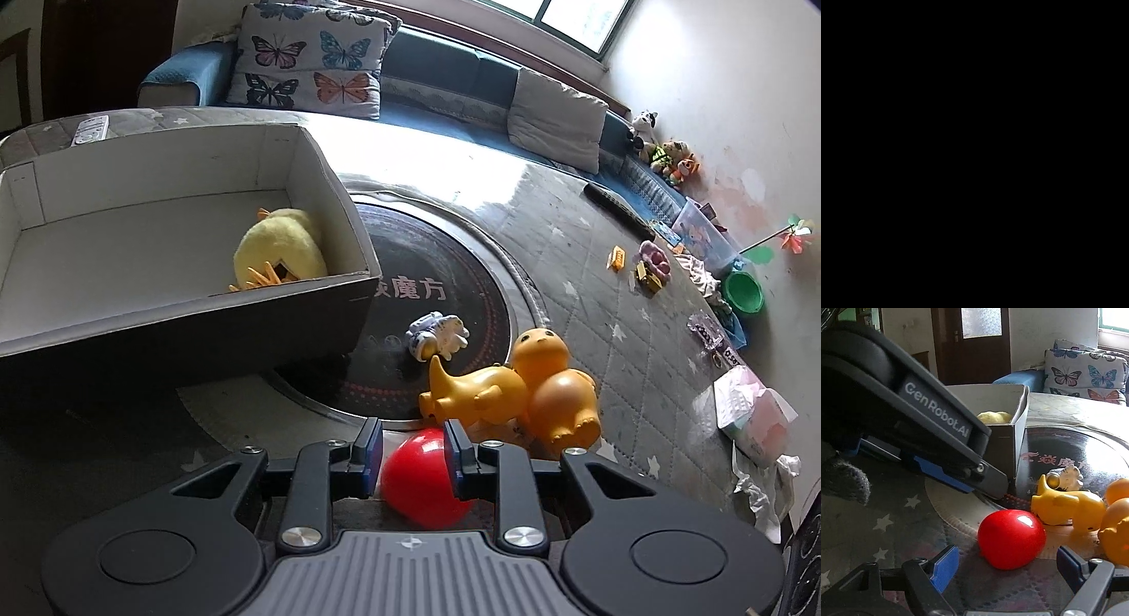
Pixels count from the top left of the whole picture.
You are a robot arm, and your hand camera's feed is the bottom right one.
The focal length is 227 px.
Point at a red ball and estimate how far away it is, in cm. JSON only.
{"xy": [1011, 539], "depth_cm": 17.1}
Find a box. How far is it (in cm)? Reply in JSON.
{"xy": [1018, 417], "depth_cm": 24.5}
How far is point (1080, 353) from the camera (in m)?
1.311
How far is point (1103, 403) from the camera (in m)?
0.510
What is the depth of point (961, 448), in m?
0.082
